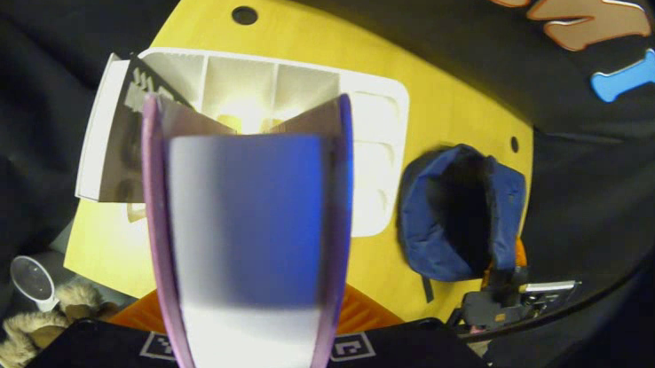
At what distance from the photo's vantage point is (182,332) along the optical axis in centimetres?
6.5

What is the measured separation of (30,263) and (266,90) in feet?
4.179

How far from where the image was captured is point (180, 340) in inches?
2.52

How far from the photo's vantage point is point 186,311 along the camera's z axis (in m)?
0.064

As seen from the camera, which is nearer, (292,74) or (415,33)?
(292,74)

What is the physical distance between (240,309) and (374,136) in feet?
1.089

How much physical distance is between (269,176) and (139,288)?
0.518m

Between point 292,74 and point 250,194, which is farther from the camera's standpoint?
point 292,74

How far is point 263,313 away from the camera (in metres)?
0.068

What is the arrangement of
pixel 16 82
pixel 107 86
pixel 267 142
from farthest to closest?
pixel 16 82 → pixel 107 86 → pixel 267 142

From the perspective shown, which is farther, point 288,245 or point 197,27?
point 197,27

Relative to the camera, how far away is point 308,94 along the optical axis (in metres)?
0.391

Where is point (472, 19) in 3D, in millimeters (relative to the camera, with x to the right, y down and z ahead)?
(274, -293, 365)

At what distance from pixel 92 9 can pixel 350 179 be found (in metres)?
0.688

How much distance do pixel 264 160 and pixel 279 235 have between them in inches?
0.80

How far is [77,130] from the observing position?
579 mm

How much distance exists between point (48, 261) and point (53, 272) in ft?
0.253

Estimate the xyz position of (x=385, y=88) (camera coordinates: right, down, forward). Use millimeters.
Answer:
(82, -139, 353)

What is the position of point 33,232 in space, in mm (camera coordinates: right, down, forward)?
(-1073, 284, 631)

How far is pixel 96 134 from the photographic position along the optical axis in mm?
184

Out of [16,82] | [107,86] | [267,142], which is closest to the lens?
[267,142]

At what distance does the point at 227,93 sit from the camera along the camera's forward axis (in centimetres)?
37.4

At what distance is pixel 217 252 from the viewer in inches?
2.47
